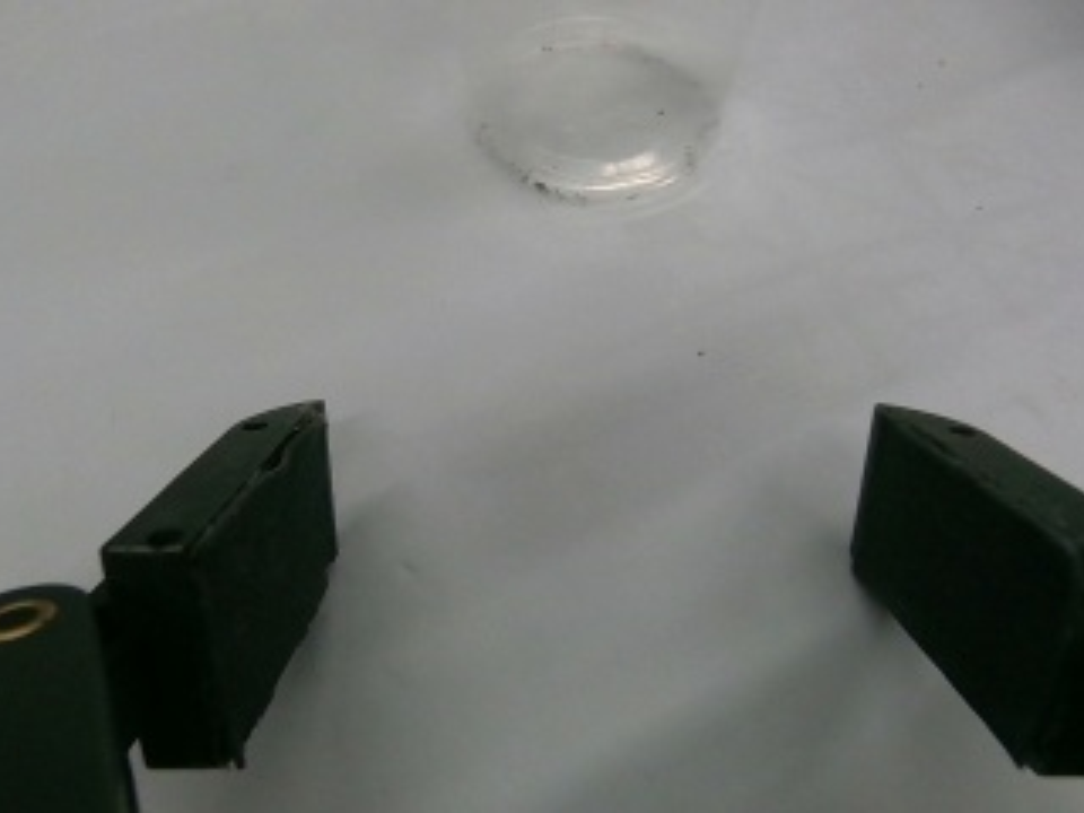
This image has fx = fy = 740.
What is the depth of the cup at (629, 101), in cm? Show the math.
Actual size ≈ 5.1 cm
Edges: (469, 101), (719, 101)
Apparent size = 719 - 469 = 250 px
Distance = focal length * actual size / apparent size = 740 * 5.1 / 250 = 15.1 cm
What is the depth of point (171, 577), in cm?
6.0
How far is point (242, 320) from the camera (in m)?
0.12
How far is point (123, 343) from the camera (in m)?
0.12
